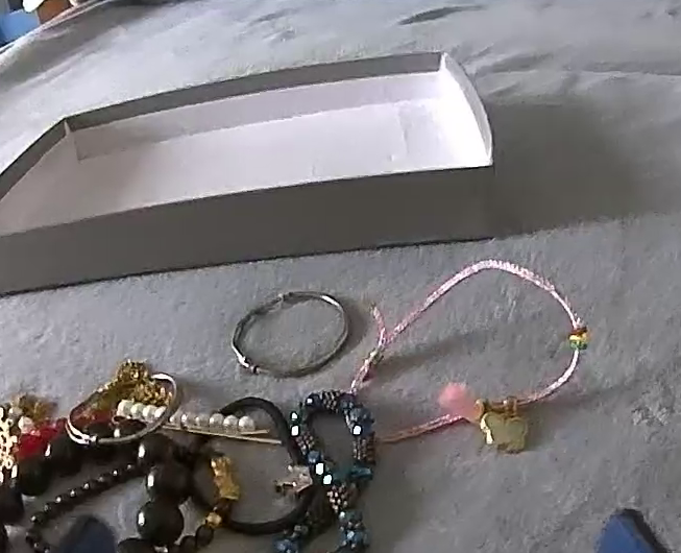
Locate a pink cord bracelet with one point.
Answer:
(469,354)

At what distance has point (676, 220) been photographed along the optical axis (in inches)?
11.16

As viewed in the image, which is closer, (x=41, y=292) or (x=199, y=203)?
(x=199, y=203)

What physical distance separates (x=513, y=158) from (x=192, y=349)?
0.212 m

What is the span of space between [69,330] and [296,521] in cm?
16.3

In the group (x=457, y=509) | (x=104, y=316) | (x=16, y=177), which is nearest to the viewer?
(x=457, y=509)

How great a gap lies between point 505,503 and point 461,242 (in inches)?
5.56

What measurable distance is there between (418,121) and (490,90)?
0.090 metres

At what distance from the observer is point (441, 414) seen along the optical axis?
210mm

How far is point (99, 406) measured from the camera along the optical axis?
0.237 m

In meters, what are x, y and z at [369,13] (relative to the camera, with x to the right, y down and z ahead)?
(0.034, -0.322, 0.738)

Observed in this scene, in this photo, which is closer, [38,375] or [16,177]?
[38,375]

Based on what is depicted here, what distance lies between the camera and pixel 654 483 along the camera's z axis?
17.1cm

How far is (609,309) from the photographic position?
239 mm

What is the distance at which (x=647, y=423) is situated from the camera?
0.626 feet

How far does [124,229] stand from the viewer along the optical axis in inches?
11.42

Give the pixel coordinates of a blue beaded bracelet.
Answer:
(334, 489)

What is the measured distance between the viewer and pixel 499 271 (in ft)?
0.887

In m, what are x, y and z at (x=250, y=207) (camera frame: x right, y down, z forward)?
(-0.039, -0.031, 0.281)
